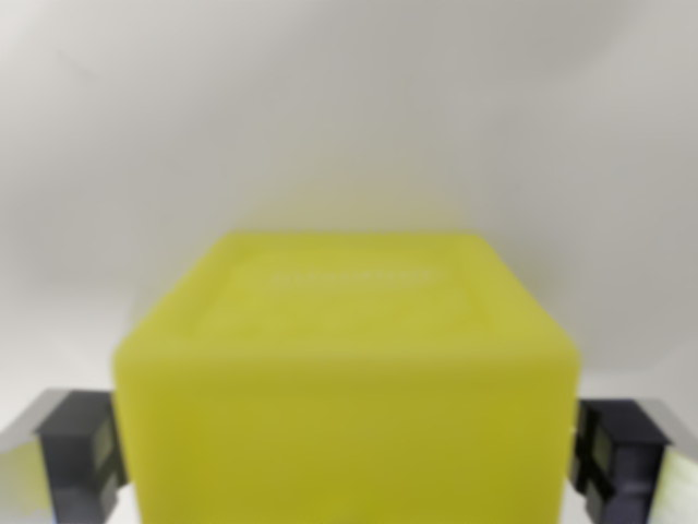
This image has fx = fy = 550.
In this image, the depth of the spot at [81, 404] is roughly 4 in.
The 3D distance between the spot at [575, 258] and the spot at [623, 473] comes to 2 in.
In camera coordinates, the spot at [204, 85] has a depth of 4 in.
The straight-line distance between the spot at [83, 58] and the spot at [320, 219] is 2 in.
The range from the camera to the spot at [680, 294] is 5 in.
From the viewpoint of this photo, the spot at [320, 219] is 5 in away.
For the spot at [575, 258] versus the spot at [623, 473], the deeper object is the spot at [575, 258].
The z-distance from the camera to the spot at [83, 58] is 4 in.
